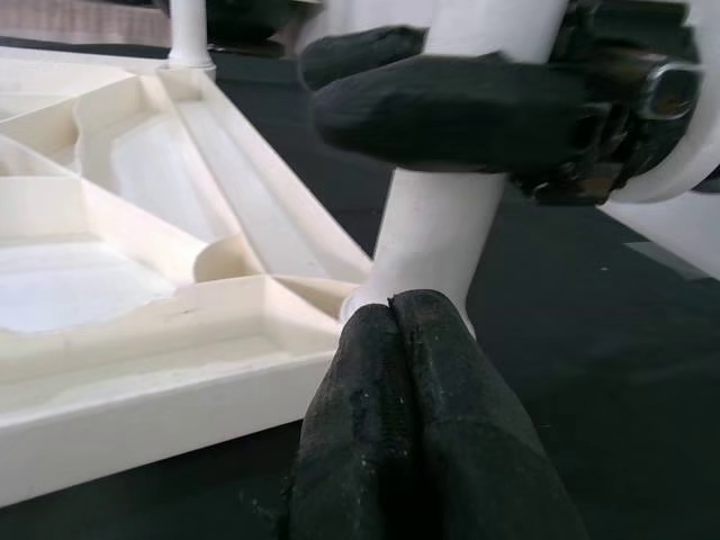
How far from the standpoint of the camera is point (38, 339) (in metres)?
0.144

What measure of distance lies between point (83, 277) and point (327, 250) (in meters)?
0.109

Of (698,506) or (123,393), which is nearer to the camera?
(123,393)

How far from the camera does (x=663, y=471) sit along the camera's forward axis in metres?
0.186

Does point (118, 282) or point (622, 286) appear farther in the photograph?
point (622, 286)

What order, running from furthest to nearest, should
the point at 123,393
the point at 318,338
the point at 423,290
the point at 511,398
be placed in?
the point at 318,338 > the point at 123,393 > the point at 423,290 > the point at 511,398

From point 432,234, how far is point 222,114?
1.045 feet

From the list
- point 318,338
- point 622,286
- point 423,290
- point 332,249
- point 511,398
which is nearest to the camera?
point 511,398

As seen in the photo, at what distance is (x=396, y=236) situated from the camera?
0.504ft

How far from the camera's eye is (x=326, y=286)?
179 mm

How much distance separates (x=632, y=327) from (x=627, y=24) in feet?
0.661

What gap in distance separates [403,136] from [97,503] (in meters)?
0.135

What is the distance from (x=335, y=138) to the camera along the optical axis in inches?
4.58

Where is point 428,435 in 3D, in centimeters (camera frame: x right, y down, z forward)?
(0.8, 2.1, 5.9)

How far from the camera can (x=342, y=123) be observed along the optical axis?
0.113 meters

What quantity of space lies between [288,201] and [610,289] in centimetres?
21.9

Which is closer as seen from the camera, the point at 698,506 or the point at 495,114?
the point at 495,114

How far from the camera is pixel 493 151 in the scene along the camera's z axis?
0.115m

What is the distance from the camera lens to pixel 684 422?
21.0 cm

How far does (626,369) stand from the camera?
0.775 feet

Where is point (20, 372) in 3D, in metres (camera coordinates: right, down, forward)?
(-0.109, 0.032, 0.145)

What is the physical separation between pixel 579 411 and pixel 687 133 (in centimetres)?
13.1

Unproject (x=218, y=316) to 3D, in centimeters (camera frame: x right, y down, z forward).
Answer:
(-5.4, 1.7, 17.1)
